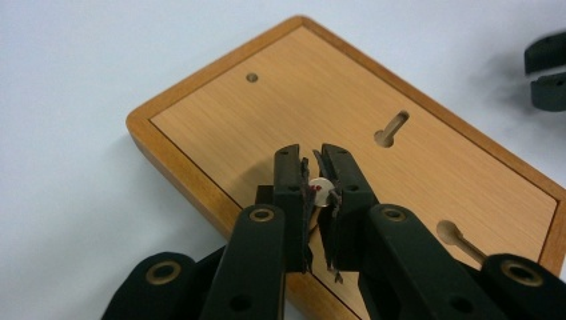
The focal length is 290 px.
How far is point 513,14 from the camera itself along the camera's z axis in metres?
0.230

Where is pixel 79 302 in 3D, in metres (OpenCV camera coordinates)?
(-0.081, 0.057, 0.115)

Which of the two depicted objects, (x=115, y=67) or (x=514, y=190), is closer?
(x=514, y=190)

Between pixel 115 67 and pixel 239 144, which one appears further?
pixel 115 67

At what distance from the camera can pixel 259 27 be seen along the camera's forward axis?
7.57 inches

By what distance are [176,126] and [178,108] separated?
1.0 centimetres

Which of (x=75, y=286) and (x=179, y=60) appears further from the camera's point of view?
(x=179, y=60)

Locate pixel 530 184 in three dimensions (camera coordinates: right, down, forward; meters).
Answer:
(0.121, 0.012, 0.139)

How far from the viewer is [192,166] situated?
0.128 m

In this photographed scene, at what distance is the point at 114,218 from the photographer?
5.12 inches

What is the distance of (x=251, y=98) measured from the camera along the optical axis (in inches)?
5.84

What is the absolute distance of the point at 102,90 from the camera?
0.159m

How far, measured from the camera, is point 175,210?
0.134 metres

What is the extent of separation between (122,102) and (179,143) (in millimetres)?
53

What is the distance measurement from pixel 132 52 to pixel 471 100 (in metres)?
0.213

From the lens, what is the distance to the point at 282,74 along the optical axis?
0.157 meters

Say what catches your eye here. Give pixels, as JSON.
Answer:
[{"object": "board", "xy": [347, 127]}]

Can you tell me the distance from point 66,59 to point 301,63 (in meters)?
0.136
